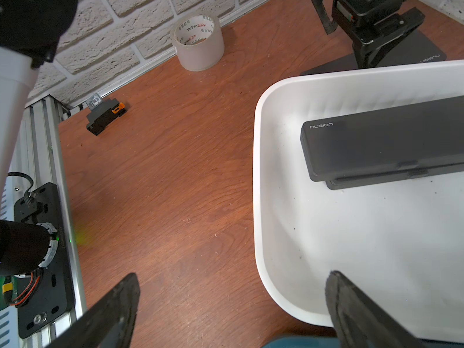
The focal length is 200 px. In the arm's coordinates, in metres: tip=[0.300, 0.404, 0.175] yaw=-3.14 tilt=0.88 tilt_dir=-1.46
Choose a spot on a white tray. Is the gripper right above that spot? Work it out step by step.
White tray: pixel (424, 240)
Spot straight below the gripper: (253, 271)
Gap right in the picture ≈ 0.195 m
Gap up in the picture ≈ 0.033 m
Picture right, in the arm's axes = (cos(yaw), sin(yaw)) = (cos(-3.14), sin(-3.14)) = (-1.000, -0.002)
Picture up, in the arm's axes = (-sin(yaw), cos(yaw)) = (0.002, -1.000)
Move = gap right × picture right + gap up × picture up = 0.195 × (-1.000, -0.002) + 0.033 × (0.002, -1.000) = (-0.195, -0.033) m
Goal = tip + move = (0.300, 0.404) + (-0.195, -0.033) = (0.105, 0.371) m
Length of the move = √((-0.195)² + (-0.033)²) = 0.198 m
Lined up (within 0.02 m)? 0.198 ≥ 0.02, so no
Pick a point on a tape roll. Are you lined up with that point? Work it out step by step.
Tape roll: pixel (192, 49)
Spot straight below the gripper: (253, 271)
Gap right in the picture ≈ -0.098 m
Gap up in the picture ≈ 0.340 m
Picture right, in the arm's axes = (cos(yaw), sin(yaw)) = (cos(-3.14), sin(-3.14)) = (-1.000, -0.002)
Picture up, in the arm's axes = (-sin(yaw), cos(yaw)) = (0.002, -1.000)
Move = gap right × picture right + gap up × picture up = -0.098 × (-1.000, -0.002) + 0.340 × (0.002, -1.000) = (0.099, -0.340) m
Goal = tip + move = (0.300, 0.404) + (0.099, -0.340) = (0.399, 0.064) m
Length of the move = √(0.099² + (-0.340)²) = 0.354 m
Lined up (within 0.02 m)? 0.354 ≥ 0.02, so no
